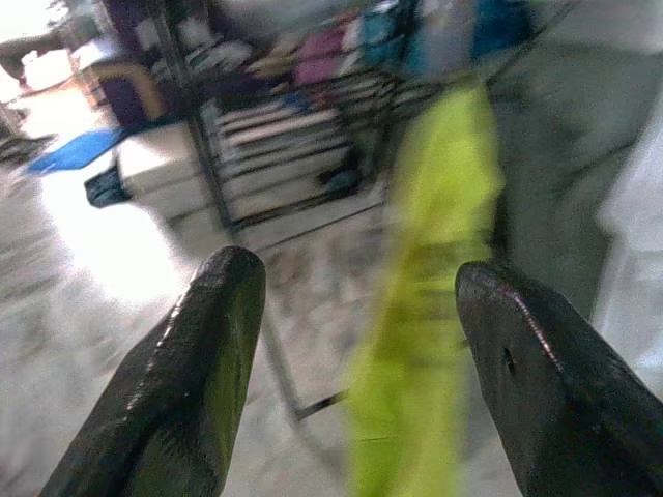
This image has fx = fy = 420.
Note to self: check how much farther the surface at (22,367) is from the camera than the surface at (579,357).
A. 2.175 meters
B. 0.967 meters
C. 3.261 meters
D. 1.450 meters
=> B
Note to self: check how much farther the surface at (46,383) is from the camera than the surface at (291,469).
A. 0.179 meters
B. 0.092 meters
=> A
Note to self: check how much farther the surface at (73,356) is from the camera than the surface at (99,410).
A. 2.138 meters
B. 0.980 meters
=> B
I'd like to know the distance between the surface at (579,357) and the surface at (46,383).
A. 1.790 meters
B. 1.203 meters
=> B
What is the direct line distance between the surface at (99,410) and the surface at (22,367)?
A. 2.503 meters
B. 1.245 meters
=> B
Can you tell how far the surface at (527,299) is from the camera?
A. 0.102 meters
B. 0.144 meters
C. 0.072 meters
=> C
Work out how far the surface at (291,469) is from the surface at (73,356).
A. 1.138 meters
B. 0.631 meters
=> B
